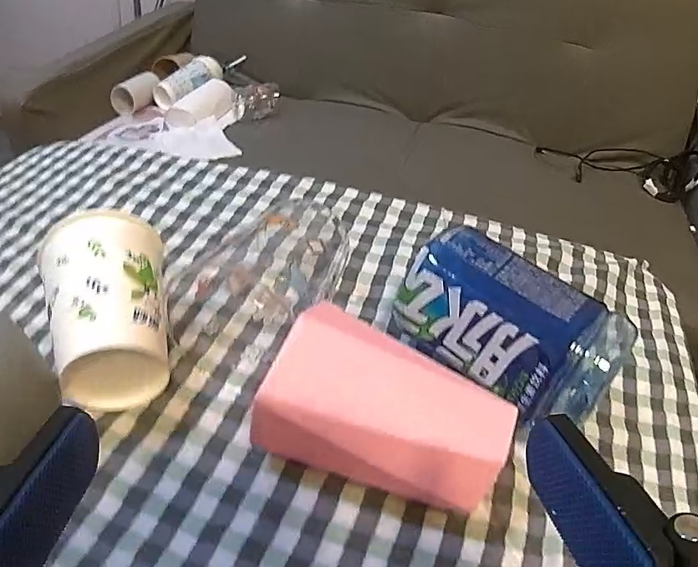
Input: What's the distance from my viewpoint to the spot at pixel (x=471, y=163), in centimetres? Just the number.
Output: 91.0
Input: Locate a white paper cup with one point. It may not be in the frame, in which case answer "unknown".
Output: (x=106, y=312)
